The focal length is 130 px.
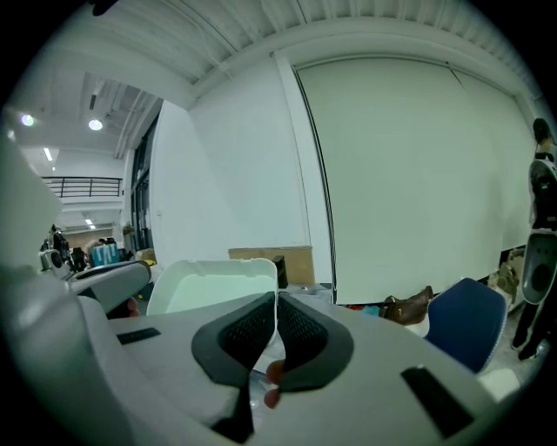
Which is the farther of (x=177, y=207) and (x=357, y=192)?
(x=177, y=207)

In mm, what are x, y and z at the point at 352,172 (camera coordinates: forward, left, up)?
(774, -493, 334)

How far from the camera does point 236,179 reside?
2.990 feet

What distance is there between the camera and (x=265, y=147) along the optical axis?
0.817m

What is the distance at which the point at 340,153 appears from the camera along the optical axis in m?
0.796

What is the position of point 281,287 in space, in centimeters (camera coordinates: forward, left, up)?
(67.0, -1.5, -34.6)

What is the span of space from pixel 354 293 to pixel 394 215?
58.5cm

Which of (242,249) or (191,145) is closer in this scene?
(242,249)

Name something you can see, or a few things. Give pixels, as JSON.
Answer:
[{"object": "dish", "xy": [212, 285]}]

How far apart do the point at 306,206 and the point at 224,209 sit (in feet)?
2.034

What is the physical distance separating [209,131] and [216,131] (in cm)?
11.3

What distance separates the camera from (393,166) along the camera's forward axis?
2.186 feet

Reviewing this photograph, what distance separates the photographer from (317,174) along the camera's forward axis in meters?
0.672

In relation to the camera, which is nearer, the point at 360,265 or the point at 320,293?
the point at 320,293

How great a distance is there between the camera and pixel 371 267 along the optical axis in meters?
0.738

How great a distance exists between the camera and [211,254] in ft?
3.439

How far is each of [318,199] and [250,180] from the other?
47.8 centimetres

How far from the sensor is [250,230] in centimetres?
87.8
